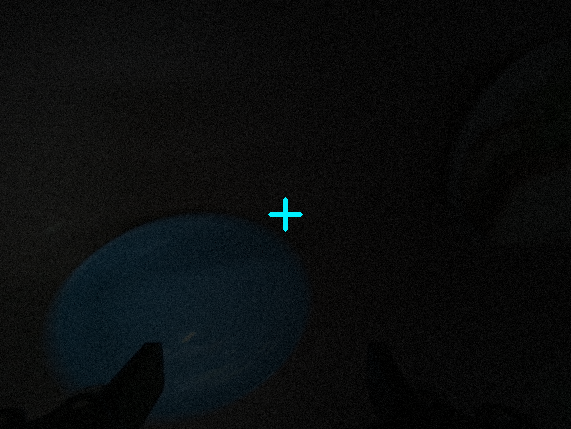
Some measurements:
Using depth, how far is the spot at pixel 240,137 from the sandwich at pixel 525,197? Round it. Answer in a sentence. Going straight from the spot at pixel 240,137 to the sandwich at pixel 525,197 covers 29 cm.
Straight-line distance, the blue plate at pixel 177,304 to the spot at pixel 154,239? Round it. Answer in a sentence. The actual distance between the blue plate at pixel 177,304 and the spot at pixel 154,239 is close to 7 cm.
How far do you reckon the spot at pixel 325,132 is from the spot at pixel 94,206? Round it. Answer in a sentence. The spot at pixel 94,206 lies at a distance from the spot at pixel 325,132 of about 18 cm.
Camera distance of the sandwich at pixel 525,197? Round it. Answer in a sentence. Measured from the camera, the sandwich at pixel 525,197 is 34 cm away.
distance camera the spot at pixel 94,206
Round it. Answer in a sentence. In this image, the depth of the spot at pixel 94,206 is roughly 25 cm.
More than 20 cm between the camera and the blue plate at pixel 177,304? Yes.
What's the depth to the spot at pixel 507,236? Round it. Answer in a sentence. The spot at pixel 507,236 is at a depth of 36 cm.
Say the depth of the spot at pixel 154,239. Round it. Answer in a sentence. The camera sees the spot at pixel 154,239 at a depth of 26 cm.
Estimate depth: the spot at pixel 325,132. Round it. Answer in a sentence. The estimated depth of the spot at pixel 325,132 from the camera is 29 cm.
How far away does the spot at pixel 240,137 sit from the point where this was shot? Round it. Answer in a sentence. The spot at pixel 240,137 has a depth from the camera of 26 cm.
